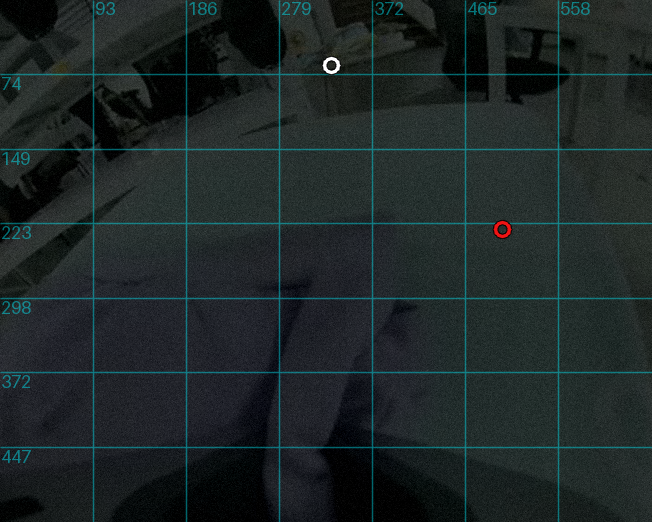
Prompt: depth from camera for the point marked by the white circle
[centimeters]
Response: approximately 82 centimeters

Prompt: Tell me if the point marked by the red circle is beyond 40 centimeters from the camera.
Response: no

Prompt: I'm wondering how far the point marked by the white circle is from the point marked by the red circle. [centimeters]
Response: approximately 90 centimeters

